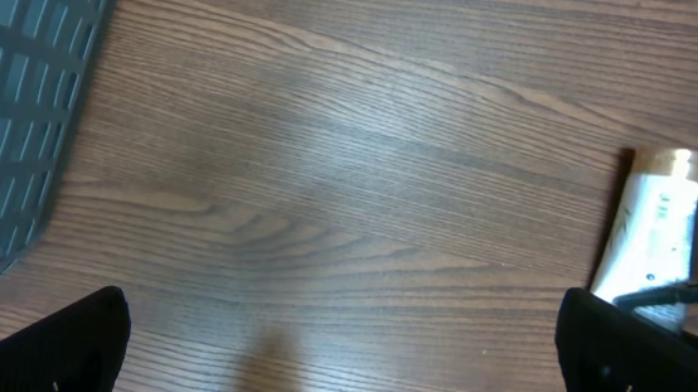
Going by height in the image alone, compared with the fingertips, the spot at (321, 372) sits lower.
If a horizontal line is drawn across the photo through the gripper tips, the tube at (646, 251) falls above it.
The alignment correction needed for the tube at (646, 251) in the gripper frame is 265 mm right and 145 mm down.
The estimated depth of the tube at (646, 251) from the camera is 345 mm.
